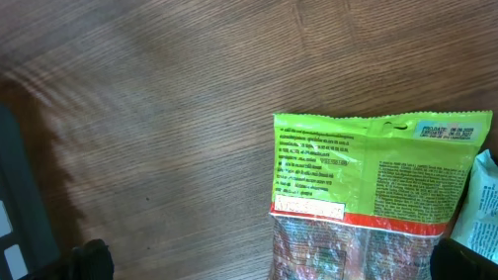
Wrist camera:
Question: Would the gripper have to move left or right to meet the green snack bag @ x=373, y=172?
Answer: right

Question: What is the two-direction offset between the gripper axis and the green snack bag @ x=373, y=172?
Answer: right: 2.7 inches, down: 1.7 inches

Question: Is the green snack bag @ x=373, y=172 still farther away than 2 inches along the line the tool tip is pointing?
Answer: yes

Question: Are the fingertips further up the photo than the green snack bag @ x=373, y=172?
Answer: no

